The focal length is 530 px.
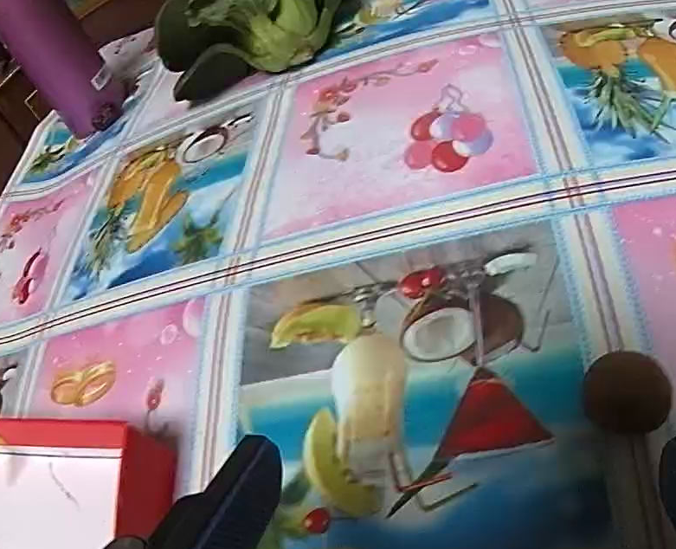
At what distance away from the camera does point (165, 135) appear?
0.34 metres

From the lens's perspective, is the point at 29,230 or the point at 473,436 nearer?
the point at 473,436

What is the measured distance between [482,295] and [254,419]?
0.09m

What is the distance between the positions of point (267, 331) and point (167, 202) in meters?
0.13

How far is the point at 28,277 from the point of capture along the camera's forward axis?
319mm

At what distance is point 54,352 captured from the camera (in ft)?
0.84

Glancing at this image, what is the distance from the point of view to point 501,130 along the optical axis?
212 mm

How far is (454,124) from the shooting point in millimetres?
225

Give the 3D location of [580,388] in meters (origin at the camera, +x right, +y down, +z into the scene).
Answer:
(0.068, 0.033, 0.138)

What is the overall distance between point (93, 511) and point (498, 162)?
0.703 feet

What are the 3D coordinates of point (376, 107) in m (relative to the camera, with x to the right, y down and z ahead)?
(0.016, -0.083, 0.257)

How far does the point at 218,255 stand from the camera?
0.778 ft

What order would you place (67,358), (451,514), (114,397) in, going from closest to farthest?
(451,514)
(114,397)
(67,358)

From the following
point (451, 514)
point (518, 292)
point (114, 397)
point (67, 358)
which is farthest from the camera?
point (67, 358)

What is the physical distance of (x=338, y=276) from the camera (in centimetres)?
19.9

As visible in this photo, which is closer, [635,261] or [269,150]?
[635,261]

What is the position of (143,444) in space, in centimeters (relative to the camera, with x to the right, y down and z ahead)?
(-6.9, 5.6, 16.8)

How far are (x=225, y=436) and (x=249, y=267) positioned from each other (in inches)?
2.89

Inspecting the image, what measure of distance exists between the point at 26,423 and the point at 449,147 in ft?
0.69

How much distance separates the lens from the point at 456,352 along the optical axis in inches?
6.37

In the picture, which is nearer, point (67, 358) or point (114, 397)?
point (114, 397)

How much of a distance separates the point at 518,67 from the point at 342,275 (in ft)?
0.45

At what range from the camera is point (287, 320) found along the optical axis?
7.77 inches
